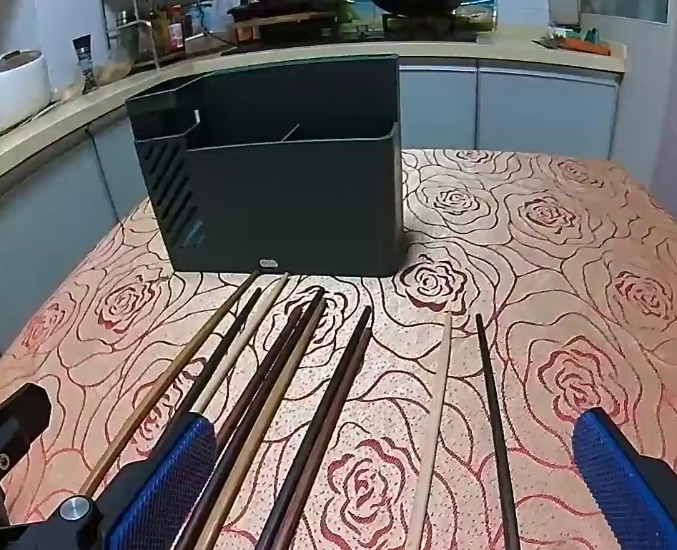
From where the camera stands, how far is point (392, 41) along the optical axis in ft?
3.446

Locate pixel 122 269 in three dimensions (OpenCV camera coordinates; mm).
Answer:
(-221, -8, 412)

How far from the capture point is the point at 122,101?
896 mm

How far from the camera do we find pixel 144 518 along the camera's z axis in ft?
0.228

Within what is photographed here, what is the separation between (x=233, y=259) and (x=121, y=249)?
17.0cm

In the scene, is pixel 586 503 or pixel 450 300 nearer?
pixel 586 503

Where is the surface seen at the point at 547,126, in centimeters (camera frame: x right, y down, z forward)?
(54.2, -40.1, 102.6)

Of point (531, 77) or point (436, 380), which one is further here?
point (531, 77)

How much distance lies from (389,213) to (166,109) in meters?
0.191

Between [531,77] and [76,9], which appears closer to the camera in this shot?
[531,77]

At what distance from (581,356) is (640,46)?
3.129ft

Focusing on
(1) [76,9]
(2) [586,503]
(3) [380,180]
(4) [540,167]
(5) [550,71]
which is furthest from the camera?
(1) [76,9]

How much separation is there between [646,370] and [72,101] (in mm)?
1334

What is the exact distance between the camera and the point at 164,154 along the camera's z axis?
12.74 inches

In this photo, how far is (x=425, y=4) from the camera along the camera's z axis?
3.573 feet

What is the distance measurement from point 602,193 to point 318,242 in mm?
348

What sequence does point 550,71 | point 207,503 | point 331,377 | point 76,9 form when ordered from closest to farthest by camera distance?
point 207,503
point 331,377
point 550,71
point 76,9

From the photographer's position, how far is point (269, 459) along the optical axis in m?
0.222

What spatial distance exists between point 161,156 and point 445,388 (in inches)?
10.76

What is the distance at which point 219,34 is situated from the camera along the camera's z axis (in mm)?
1365

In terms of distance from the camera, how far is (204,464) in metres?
0.096

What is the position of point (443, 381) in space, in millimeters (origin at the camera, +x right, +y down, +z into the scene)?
(62, 63, 251)

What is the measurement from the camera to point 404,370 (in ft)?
0.870
